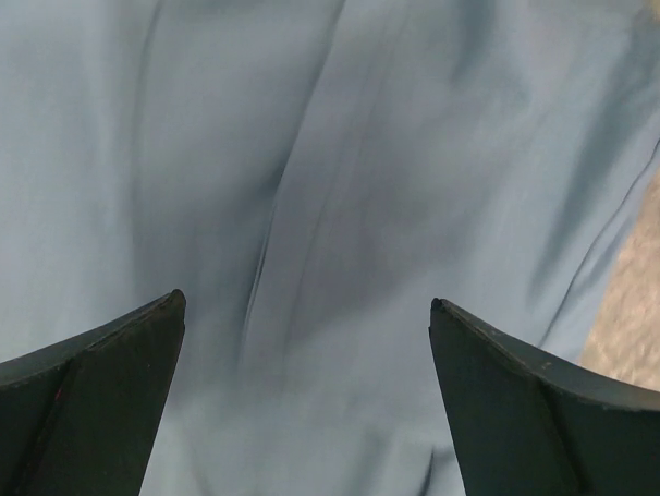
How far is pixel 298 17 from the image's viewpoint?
0.166m

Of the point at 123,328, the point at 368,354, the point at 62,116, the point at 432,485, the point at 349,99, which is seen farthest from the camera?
the point at 432,485

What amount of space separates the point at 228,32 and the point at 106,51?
44mm

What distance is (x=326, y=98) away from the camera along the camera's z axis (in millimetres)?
175

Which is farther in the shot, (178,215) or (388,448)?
(388,448)

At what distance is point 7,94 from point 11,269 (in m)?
0.060

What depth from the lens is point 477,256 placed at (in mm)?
212

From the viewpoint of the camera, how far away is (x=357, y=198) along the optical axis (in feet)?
0.613

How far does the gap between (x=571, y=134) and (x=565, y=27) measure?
50 mm

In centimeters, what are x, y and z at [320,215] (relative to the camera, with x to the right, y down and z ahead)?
(-0.4, -1.4, 18.3)

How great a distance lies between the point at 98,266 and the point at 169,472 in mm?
93

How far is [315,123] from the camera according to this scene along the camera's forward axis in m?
0.175

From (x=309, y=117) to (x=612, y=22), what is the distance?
0.538 ft

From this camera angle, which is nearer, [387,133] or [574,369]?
[574,369]

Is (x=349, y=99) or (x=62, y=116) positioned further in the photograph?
(x=349, y=99)

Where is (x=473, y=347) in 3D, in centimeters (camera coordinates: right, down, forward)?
(3.6, 2.5, 10.6)

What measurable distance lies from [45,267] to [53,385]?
94 millimetres

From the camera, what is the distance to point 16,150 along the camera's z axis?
5.67 inches

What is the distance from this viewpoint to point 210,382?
180 millimetres

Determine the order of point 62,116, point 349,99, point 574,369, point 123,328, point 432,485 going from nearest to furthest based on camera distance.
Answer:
1. point 574,369
2. point 123,328
3. point 62,116
4. point 349,99
5. point 432,485

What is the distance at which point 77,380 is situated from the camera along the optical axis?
3.32 inches

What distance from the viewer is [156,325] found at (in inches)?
4.86

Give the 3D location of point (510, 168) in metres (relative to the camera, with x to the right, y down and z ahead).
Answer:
(0.088, -0.039, 0.209)
